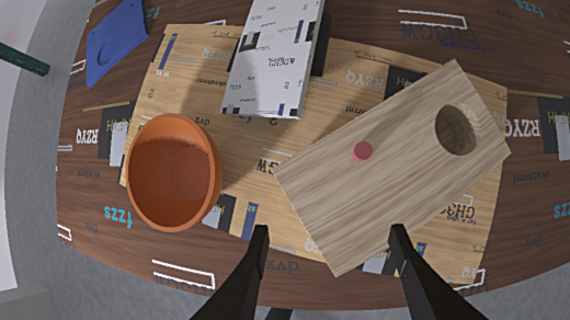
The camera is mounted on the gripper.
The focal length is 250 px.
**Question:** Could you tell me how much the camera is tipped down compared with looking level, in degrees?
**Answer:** 78°

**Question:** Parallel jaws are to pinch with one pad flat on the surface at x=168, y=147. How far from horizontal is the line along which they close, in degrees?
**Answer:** 41°

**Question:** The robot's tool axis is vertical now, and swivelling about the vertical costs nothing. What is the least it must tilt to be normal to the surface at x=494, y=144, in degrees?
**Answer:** 0°

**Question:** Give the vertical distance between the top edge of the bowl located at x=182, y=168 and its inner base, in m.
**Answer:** 0.047 metres

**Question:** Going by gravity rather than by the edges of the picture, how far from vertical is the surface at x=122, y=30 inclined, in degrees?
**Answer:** 90°

